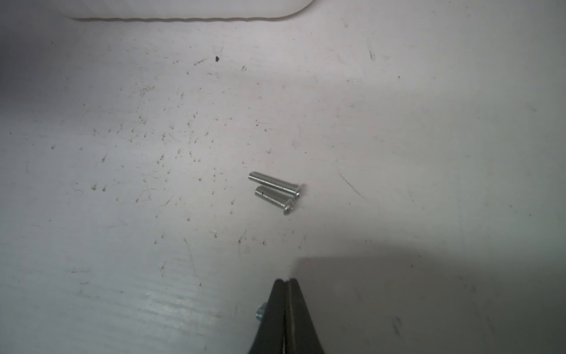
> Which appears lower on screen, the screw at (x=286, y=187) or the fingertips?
the fingertips
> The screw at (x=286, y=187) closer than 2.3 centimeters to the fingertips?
no
